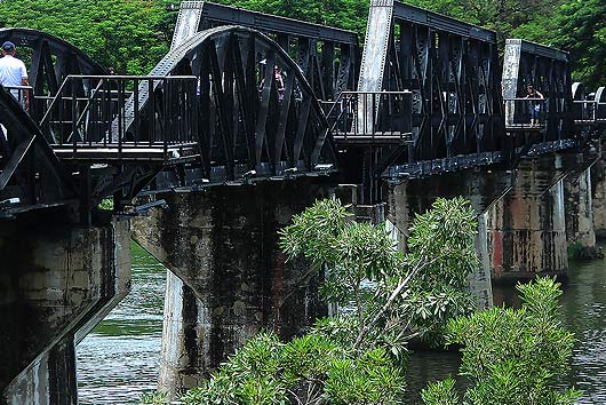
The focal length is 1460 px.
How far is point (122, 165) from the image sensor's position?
2160 centimetres

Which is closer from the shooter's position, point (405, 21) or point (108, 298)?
point (108, 298)

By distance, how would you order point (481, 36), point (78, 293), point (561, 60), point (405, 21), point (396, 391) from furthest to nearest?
point (561, 60) > point (481, 36) > point (405, 21) > point (78, 293) > point (396, 391)

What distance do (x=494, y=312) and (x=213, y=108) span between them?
9335mm

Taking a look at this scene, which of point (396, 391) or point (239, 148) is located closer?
point (396, 391)

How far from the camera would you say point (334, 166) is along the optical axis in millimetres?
32303

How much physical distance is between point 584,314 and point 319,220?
35608 millimetres

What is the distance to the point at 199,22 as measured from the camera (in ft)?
94.5

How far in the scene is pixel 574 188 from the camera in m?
75.3

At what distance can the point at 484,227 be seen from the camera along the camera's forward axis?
53325 millimetres

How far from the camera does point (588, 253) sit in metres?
73.9

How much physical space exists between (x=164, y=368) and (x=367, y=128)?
7.19 metres

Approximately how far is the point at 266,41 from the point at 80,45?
54960mm

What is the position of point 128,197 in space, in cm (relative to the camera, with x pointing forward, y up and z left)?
(2216, 8, 263)

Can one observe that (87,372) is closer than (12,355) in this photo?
No

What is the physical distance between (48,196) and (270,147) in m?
7.99

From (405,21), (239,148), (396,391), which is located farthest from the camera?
(405,21)

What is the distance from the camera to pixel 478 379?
19.2 metres

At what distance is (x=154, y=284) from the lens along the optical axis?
59.5 m

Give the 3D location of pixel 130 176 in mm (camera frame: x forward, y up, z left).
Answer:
(21977, 387, 2580)

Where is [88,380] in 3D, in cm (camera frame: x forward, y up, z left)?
(4046, -490, 590)

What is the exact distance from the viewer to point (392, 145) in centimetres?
3309

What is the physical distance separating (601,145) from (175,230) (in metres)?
45.9
